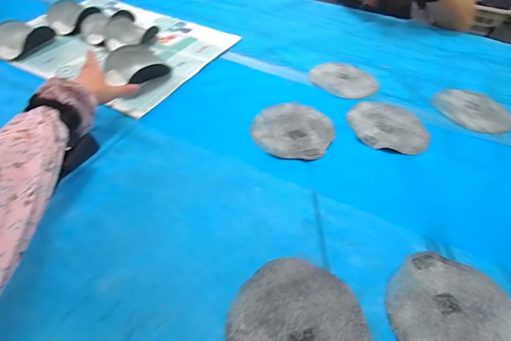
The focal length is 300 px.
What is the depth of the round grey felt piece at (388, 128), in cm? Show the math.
Endpoints: (346, 120), (430, 135)
True size ~ 16.3 cm
Size in pixels = sqrt((430 - 346)**2 + (135 - 120)**2) = 85 px
Depth = focal length * true size / size in pixels = 300 * 16.3 / 85 = 57.5 cm
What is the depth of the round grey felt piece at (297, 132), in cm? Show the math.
Endpoints: (249, 128), (334, 134)
True size ~ 15.7 cm
Size in pixels = sqrt((334 - 249)**2 + (134 - 128)**2) = 85 px
Depth = focal length * true size / size in pixels = 300 * 15.7 / 85 = 55.4 cm
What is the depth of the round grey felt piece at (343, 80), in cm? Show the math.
Endpoints: (313, 67), (373, 94)
True size ~ 15.2 cm
Size in pixels = sqrt((373 - 313)**2 + (94 - 67)**2) = 66 px
Depth = focal length * true size / size in pixels = 300 * 15.2 / 66 = 69.1 cm
